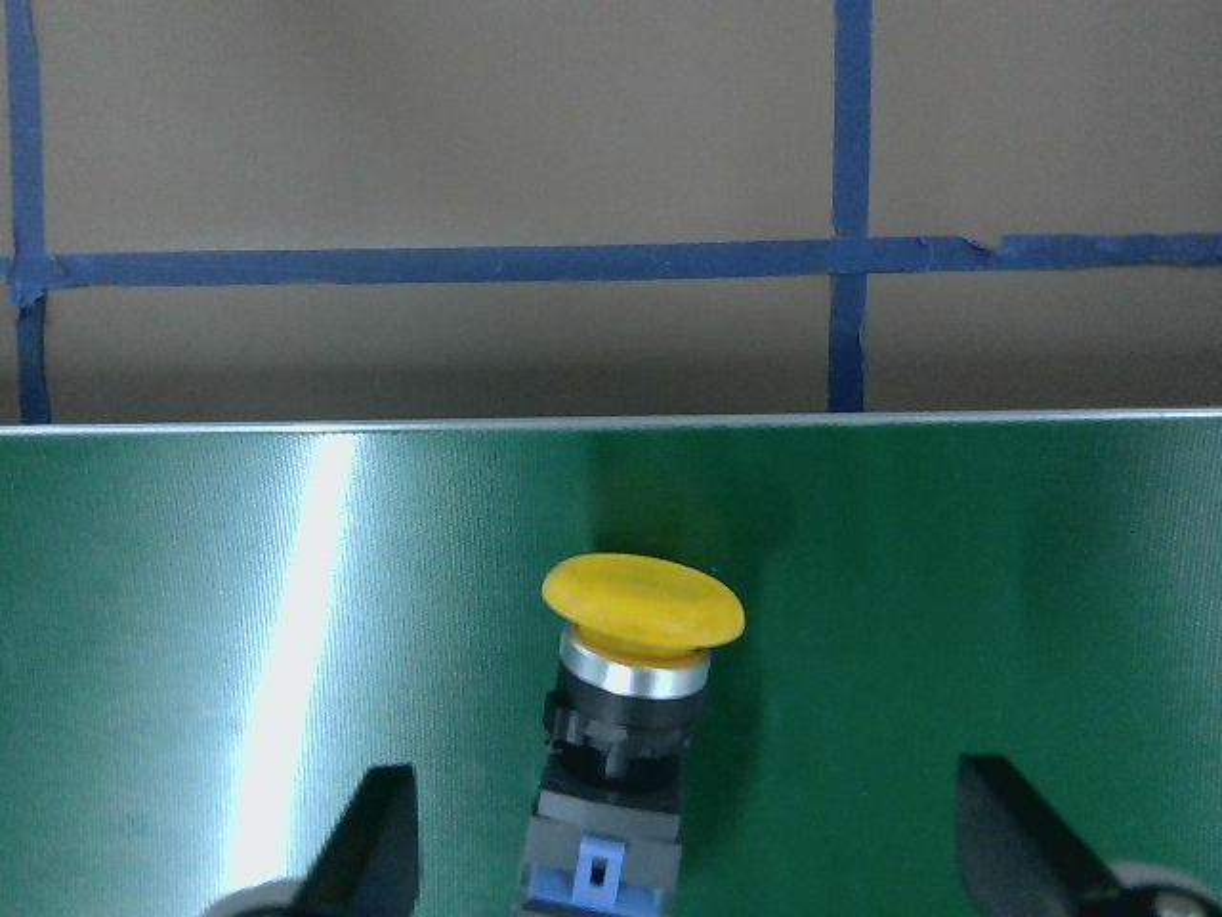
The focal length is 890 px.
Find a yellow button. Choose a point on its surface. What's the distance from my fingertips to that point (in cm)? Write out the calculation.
Where the fingertips would meet: pixel (680, 778), depth ≈ 16.0 cm
Yellow button: pixel (638, 610), depth ≈ 17.7 cm
Forward = object depth - fingertip depth = 17.7 - 16.0 = 1.7 cm
Right of the fingertips ≈ -0.7 cm
Down from the fingertips ≈ -2.7 cm
Distance = √(forward² + right² + down²) = √(1.7² + (-0.7)² + (-2.7)²) = 3.3 cm
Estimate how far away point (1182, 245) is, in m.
0.244
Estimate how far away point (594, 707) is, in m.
0.176
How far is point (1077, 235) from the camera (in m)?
0.246
